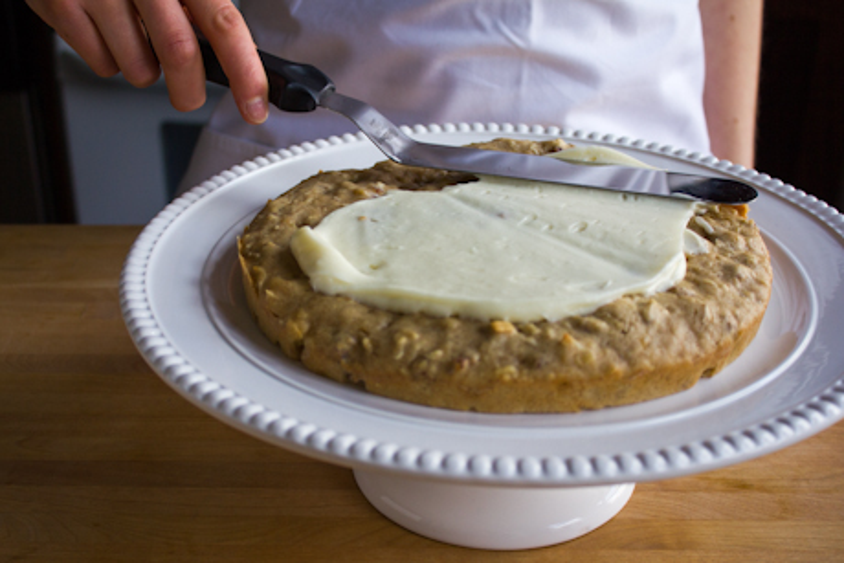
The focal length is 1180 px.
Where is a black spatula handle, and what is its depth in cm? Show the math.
Pixel: (279, 77)
Endpoints: (202, 57), (333, 90)
Size in pixels = √((333 − 202)² + (90 − 57)²) = 135 px
True size ≈ 6.3 cm
Depth = focal length × true size / size in pixels = 1180 × 6.3 / 135 = 55.1 cm
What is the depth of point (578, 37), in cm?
74.7
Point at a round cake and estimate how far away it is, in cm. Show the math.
Pixel: (496, 345)
Endpoints: (246, 294), (753, 334)
Size in pixels = √((753 − 246)² + (334 − 294)²) = 509 px
True size ≈ 20.0 cm
Depth = focal length × true size / size in pixels = 1180 × 20.0 / 509 = 46.4 cm
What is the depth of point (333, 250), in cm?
49.6
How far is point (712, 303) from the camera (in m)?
0.48
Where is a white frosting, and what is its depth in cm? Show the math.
Pixel: (498, 248)
Endpoints: (296, 255), (703, 244)
Size in pixels = √((703 − 296)² + (255 − 244)²) = 407 px
True size ≈ 17.2 cm
Depth = focal length × true size / size in pixels = 1180 × 17.2 / 407 = 49.9 cm
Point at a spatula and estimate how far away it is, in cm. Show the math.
Pixel: (466, 160)
Endpoints: (208, 72), (753, 198)
Size in pixels = √((753 − 208)² + (198 − 72)²) = 559 px
True size ≈ 26.5 cm
Depth = focal length × true size / size in pixels = 1180 × 26.5 / 559 = 55.9 cm
